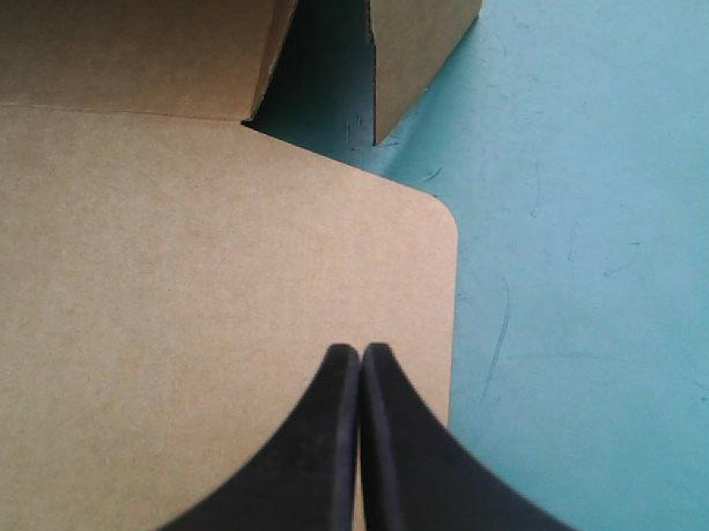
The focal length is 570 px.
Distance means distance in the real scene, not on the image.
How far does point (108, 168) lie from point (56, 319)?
69mm

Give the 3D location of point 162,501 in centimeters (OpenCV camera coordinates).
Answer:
(-7.0, 8.6, 21.5)

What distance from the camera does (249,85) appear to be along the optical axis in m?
0.26

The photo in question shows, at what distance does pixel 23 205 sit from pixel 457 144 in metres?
0.19

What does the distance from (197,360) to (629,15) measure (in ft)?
0.83

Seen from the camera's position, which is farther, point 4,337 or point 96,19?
point 96,19

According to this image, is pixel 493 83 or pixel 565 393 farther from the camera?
pixel 493 83

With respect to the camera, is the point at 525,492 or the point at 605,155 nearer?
the point at 525,492

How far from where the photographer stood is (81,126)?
10.32 inches

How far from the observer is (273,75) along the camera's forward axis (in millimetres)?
269

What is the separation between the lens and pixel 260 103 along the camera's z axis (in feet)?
0.87

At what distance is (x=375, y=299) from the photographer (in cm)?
23.5

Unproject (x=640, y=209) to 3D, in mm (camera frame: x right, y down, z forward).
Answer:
(121, -24, 244)

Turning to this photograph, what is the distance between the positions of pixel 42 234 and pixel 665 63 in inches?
11.44

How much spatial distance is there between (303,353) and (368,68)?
0.14 meters

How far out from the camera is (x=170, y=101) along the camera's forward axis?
262 millimetres

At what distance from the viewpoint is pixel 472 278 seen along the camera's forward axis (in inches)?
9.36

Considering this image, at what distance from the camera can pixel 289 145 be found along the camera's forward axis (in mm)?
256

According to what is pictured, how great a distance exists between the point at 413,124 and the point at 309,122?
48 mm

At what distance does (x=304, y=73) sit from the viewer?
26.9cm

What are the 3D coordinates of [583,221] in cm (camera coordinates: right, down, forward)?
(9.7, -1.9, 24.3)
